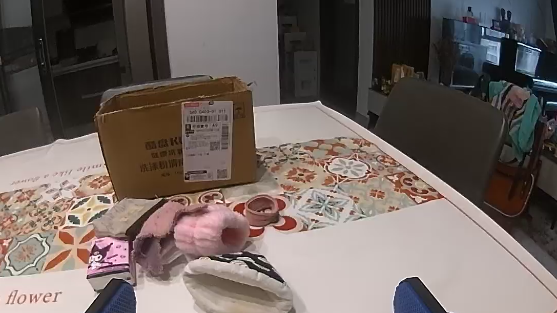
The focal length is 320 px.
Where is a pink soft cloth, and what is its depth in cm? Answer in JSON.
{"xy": [214, 229], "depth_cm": 31.0}
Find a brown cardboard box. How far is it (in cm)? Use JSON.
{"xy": [141, 130], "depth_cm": 41.7}
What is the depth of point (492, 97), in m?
1.133
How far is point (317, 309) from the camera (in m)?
0.290
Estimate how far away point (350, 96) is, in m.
3.089
